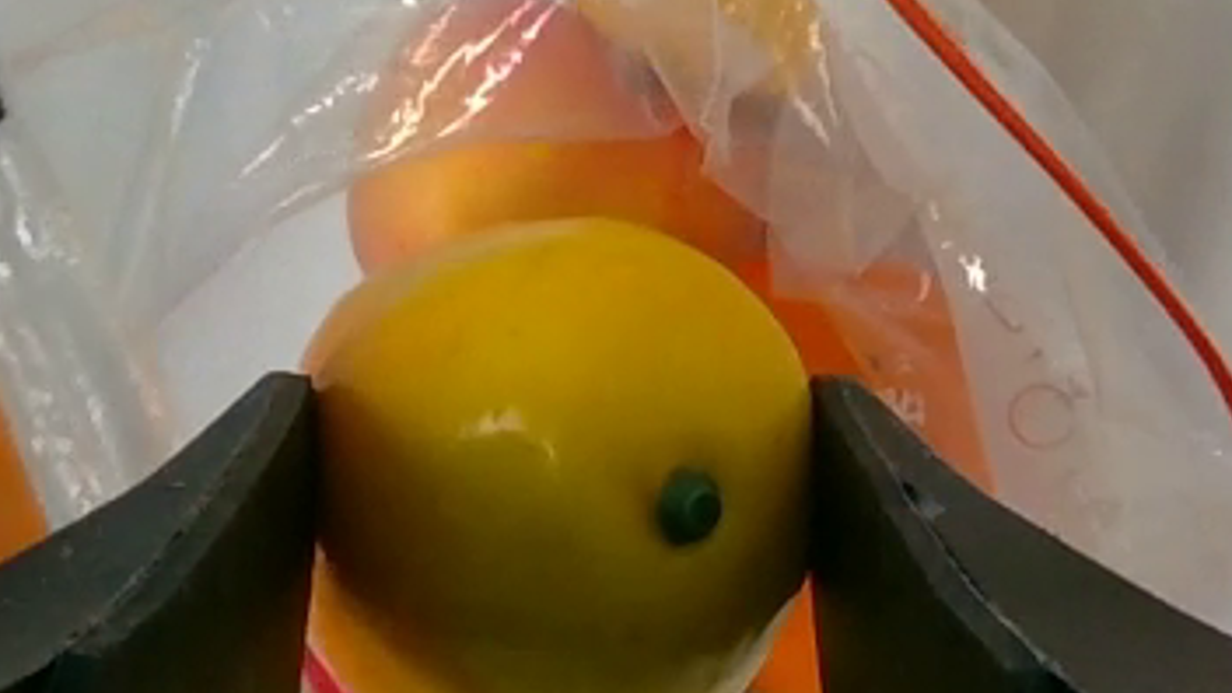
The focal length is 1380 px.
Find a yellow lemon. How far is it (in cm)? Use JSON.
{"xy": [561, 407], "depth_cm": 12.3}
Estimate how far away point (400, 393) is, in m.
0.127
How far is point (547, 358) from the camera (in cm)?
12.5
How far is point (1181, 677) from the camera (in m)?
0.073
